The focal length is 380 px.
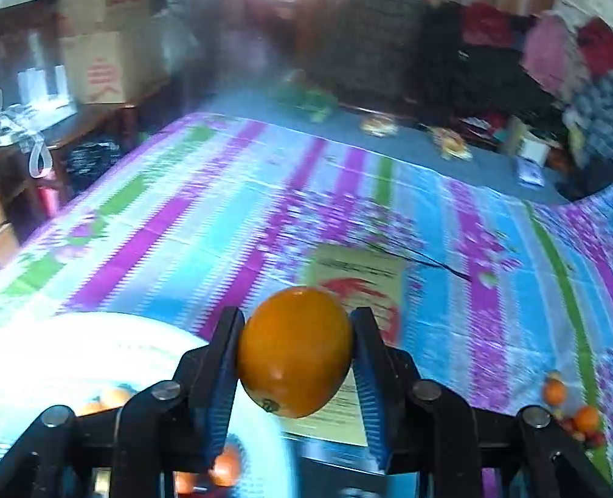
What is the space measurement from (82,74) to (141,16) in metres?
0.404

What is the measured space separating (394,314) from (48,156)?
4.013 feet

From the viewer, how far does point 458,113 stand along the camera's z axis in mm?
1499

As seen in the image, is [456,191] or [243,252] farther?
[456,191]

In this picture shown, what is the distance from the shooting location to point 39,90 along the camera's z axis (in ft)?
3.472

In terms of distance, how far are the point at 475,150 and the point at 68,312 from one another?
1.291 m

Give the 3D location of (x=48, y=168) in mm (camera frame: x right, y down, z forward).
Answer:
(-895, -270, 1053)

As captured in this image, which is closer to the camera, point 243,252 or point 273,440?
point 273,440

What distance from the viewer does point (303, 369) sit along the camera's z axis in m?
0.095

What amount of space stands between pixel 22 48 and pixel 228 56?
1455 millimetres

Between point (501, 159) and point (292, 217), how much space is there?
2.974ft

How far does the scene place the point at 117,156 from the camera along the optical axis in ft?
4.209

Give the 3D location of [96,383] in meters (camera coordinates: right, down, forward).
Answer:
(-0.244, 0.161, 0.369)

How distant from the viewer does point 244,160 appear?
2.874ft

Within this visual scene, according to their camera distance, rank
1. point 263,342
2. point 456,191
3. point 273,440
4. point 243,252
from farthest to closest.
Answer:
1. point 456,191
2. point 243,252
3. point 273,440
4. point 263,342

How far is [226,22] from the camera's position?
2.104 m

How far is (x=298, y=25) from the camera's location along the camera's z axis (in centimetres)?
181.5

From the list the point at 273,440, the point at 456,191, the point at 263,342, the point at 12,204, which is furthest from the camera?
the point at 12,204

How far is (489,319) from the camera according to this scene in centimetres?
60.5

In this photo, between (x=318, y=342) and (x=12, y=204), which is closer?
(x=318, y=342)

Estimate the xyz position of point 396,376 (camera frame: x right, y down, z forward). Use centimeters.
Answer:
(2.2, 3.1, 8.5)

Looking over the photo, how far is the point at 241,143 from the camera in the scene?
0.949 meters

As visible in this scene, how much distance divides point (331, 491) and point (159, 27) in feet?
6.227
